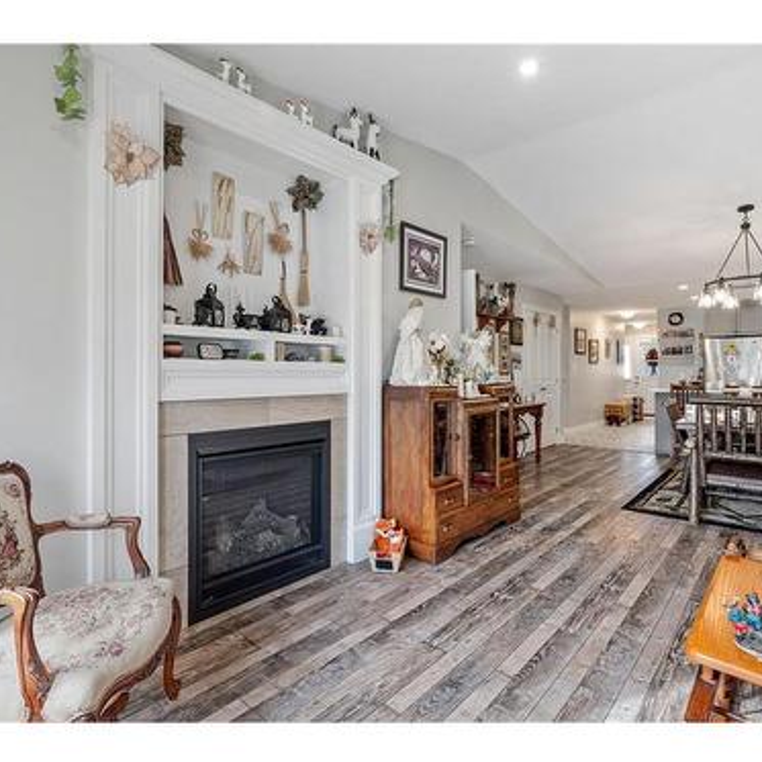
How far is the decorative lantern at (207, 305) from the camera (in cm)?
230.7
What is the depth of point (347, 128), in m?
2.84
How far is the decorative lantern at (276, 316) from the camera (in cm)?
253.9
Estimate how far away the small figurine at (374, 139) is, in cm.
294.3
